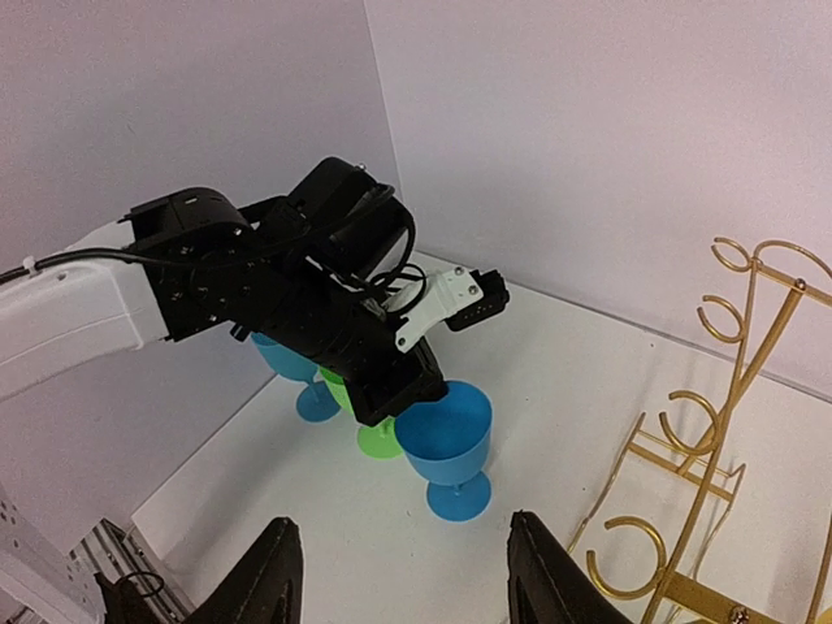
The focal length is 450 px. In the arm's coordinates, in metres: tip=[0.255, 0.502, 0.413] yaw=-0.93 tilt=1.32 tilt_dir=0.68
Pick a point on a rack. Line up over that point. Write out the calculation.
Rack: at (709, 481)
Spot straight below the gripper: below the image
Gap right in the image ≈ 0.122 m
Gap up in the image ≈ 0.031 m
Image right, in the arm's axes = (cos(yaw), sin(yaw)) = (cos(-0.93), sin(-0.93)) = (0.598, -0.802)
Image up, in the arm's axes = (-sin(yaw), cos(yaw)) = (0.802, 0.598)
Move = gap right * image right + gap up * image up = 0.122 * (0.598, -0.802) + 0.031 * (0.802, 0.598) = (0.098, -0.079) m
Goal = tip + move = (0.255, 0.502) + (0.098, -0.079) = (0.353, 0.423) m
Length of the move = sqrt(0.098^2 + (-0.079)^2) = 0.126 m
Lined up already (within 0.02 m)? 0.126 >= 0.02, so no
